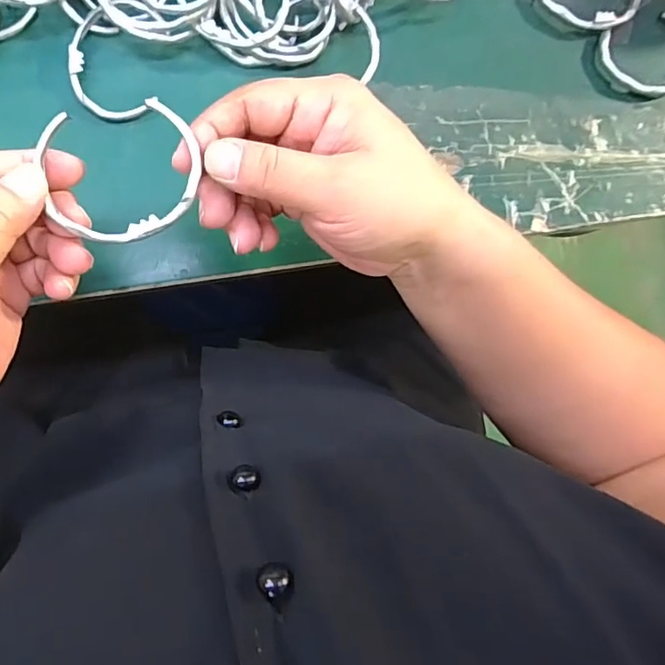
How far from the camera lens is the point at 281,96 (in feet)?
0.65

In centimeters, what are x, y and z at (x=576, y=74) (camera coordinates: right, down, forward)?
(14.8, -16.4, 35.0)

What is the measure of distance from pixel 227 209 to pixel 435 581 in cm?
15.3

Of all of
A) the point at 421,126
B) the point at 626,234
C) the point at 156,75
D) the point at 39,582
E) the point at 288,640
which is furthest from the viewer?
the point at 626,234

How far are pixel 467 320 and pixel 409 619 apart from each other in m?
0.13

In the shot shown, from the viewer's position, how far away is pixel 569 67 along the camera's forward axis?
13.73 inches

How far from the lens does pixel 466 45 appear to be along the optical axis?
331 mm

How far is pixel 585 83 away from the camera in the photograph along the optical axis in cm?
35.2

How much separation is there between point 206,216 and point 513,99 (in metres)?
0.23

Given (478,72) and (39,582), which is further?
(478,72)

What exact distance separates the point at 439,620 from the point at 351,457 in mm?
62

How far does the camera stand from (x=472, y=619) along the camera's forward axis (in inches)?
6.50

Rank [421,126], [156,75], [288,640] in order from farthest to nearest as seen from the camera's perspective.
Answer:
1. [421,126]
2. [156,75]
3. [288,640]

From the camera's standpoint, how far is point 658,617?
0.17m

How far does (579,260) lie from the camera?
122.1 cm

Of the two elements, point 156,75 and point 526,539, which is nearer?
point 526,539

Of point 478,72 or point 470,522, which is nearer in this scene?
point 470,522

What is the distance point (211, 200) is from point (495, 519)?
0.16 m

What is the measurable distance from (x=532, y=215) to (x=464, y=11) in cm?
13.4

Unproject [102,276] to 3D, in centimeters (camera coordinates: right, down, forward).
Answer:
(-12.9, -3.2, 27.2)

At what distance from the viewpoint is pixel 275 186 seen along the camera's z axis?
0.651 feet

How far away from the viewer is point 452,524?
0.620 ft

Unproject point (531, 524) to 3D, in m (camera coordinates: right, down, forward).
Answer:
(0.061, 0.061, 0.193)
